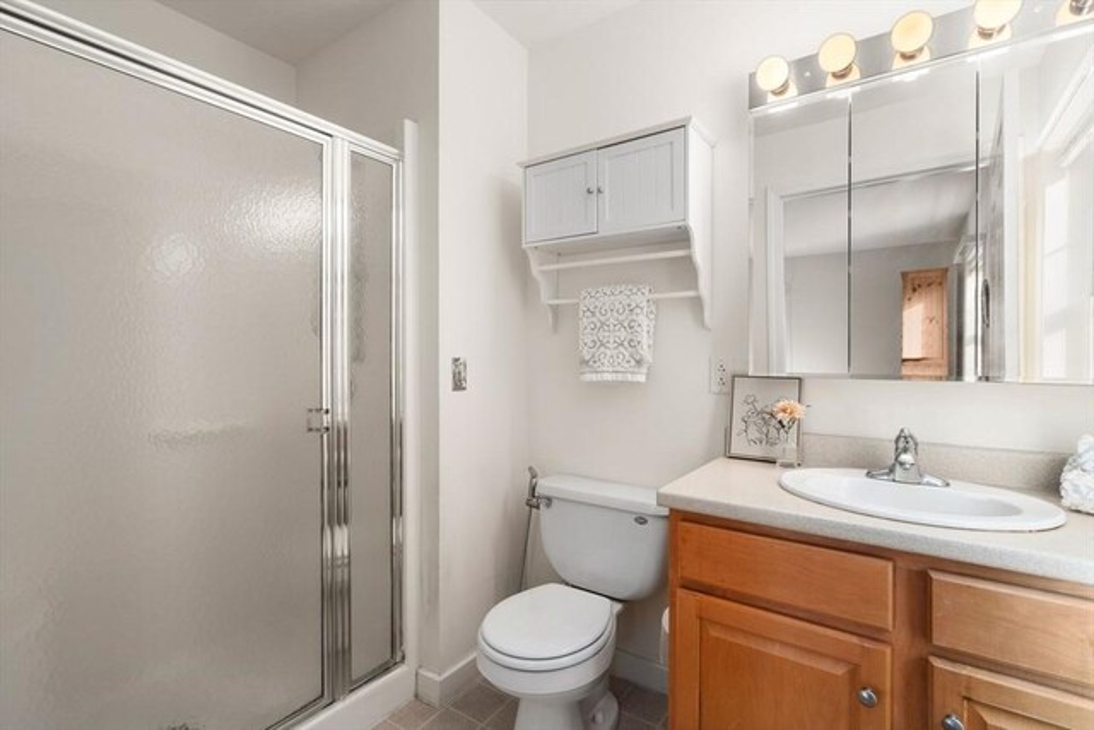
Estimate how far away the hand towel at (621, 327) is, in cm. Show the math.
Opposite edges: (616, 284), (616, 382)
Real span ~ 34.2 cm
Apparent span = 382 - 284 = 98 px
Focal length ~ 510 px
Depth = focal length * real span / apparent span = 510 * 34.2 / 98 = 178.0 cm
